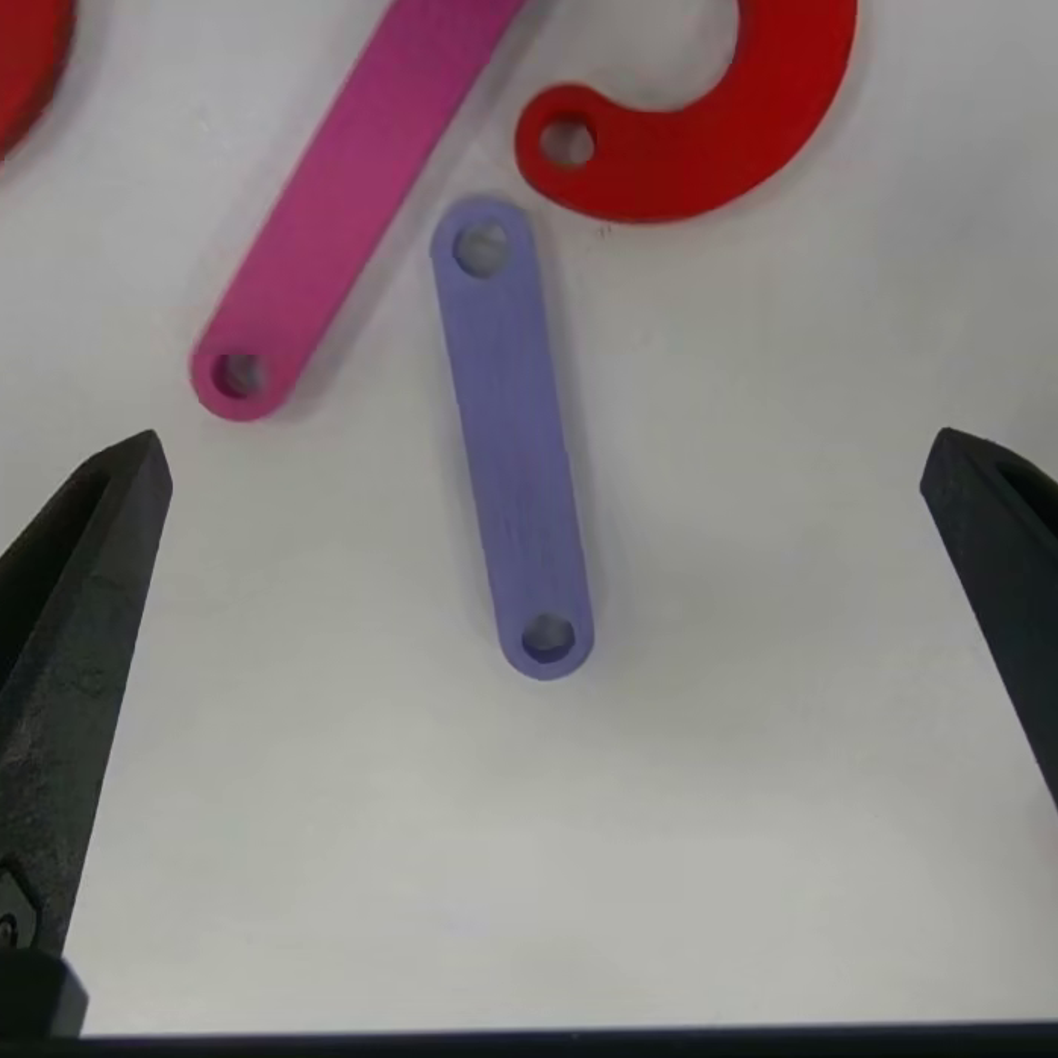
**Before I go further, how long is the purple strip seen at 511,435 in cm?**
8.9 cm.

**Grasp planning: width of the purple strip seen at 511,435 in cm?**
1.8 cm.

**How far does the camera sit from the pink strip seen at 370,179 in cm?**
16.7 cm.

